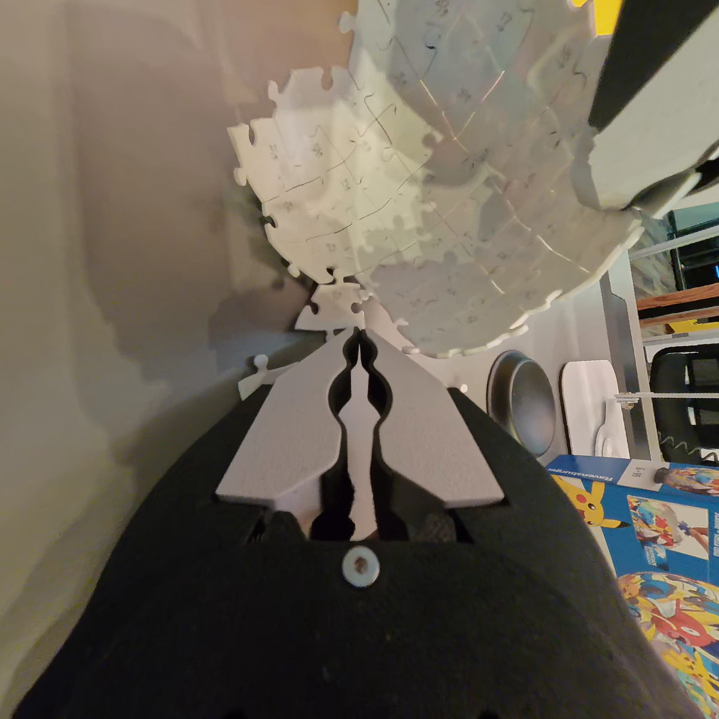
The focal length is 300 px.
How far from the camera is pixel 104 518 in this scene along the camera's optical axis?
91 millimetres

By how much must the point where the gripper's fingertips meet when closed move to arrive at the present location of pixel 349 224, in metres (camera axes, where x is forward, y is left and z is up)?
(-0.007, 0.005, 0.051)

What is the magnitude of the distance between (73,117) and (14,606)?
0.474 ft

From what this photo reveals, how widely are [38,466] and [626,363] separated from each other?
60.0cm

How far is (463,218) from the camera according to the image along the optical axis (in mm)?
132

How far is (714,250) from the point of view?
448.6cm

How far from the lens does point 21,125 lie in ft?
0.298

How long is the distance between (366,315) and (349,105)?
0.090 m

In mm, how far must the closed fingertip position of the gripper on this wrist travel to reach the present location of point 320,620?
121

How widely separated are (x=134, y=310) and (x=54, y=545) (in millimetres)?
71

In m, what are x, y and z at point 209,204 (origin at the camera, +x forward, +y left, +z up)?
(0.121, 0.060, 0.062)

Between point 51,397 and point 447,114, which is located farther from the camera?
point 447,114

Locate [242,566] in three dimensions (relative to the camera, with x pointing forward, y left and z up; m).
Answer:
(0.049, 0.019, -0.034)

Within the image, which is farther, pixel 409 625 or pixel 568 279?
pixel 568 279

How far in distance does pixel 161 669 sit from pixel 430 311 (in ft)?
0.399

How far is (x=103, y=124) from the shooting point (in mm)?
103

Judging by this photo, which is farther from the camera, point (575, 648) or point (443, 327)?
point (443, 327)

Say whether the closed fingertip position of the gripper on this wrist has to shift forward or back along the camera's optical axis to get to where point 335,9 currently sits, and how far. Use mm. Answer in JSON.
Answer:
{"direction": "forward", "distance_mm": 24}

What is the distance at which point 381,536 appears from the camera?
0.149m

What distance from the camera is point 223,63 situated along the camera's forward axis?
0.132m

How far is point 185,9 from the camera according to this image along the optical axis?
0.125 m

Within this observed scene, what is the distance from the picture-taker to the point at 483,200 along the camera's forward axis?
126mm

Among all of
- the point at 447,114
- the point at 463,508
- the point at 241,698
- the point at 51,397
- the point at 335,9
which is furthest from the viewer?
the point at 335,9

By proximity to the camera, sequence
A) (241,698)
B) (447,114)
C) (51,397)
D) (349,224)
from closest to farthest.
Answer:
(241,698) < (51,397) < (447,114) < (349,224)

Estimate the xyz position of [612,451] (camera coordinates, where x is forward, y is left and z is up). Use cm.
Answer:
(32.9, -27.6, -10.0)

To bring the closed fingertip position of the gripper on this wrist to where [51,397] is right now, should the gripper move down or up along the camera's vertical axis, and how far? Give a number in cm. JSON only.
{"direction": "down", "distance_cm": 2.6}

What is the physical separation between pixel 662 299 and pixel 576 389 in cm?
261.5
